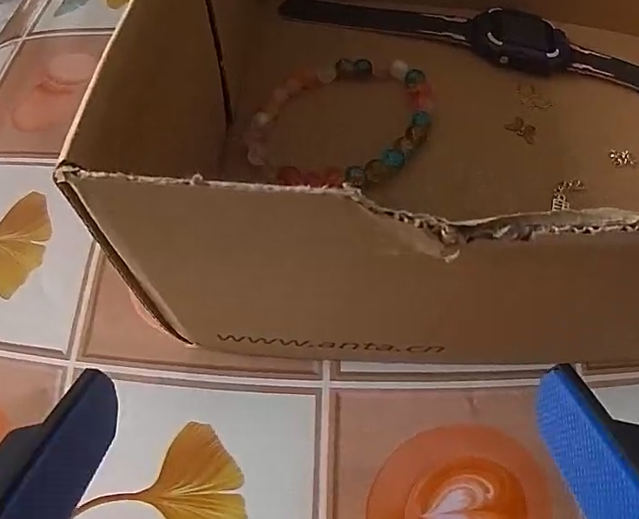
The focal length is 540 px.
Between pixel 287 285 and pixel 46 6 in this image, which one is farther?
pixel 46 6

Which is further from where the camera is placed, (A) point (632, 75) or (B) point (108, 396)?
(A) point (632, 75)

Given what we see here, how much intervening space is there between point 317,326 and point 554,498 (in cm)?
11.1

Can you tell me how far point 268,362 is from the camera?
196 millimetres

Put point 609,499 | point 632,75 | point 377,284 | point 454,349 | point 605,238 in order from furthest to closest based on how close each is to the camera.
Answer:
1. point 632,75
2. point 454,349
3. point 377,284
4. point 605,238
5. point 609,499

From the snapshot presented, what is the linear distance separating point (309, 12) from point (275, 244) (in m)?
0.218

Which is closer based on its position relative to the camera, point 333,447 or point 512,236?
point 512,236

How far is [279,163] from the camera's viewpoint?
0.233 meters

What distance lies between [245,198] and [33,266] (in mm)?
162

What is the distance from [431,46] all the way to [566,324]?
0.609ft

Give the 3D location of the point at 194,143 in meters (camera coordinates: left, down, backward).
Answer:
(0.046, -0.042, -0.187)

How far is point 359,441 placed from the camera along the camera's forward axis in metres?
0.183

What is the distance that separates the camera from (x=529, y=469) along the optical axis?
0.176 m

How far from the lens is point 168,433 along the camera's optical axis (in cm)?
18.3

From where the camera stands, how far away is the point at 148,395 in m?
0.189

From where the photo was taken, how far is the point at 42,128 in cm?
24.7

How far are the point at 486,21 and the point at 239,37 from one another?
0.135m

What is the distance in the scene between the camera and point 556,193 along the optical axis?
9.02 inches

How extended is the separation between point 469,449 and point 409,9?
242 mm

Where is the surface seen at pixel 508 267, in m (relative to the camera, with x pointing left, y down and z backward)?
(-0.042, 0.002, -0.113)

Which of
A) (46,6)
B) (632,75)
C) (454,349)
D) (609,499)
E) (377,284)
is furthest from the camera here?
(46,6)

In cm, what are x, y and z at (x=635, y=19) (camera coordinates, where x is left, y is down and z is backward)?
(-20.3, -15.2, -27.4)

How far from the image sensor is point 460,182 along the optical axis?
231 mm
